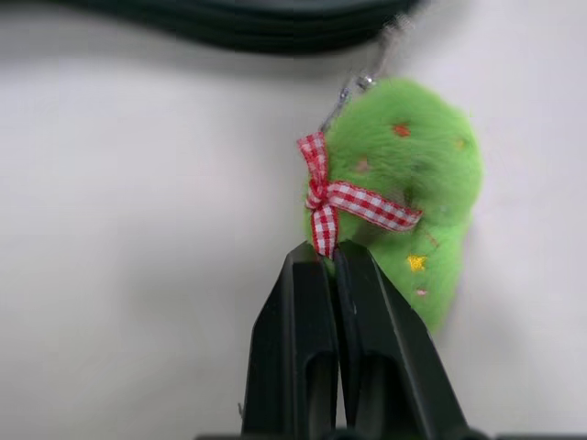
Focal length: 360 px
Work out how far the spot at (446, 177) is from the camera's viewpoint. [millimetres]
~93 mm

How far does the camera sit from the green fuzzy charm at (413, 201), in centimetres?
~9.5 cm

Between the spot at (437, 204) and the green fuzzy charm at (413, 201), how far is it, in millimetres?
~7 mm

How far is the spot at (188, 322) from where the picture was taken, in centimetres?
~10.4 cm

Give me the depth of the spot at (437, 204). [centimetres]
~9.6 cm

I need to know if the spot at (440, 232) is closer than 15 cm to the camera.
yes

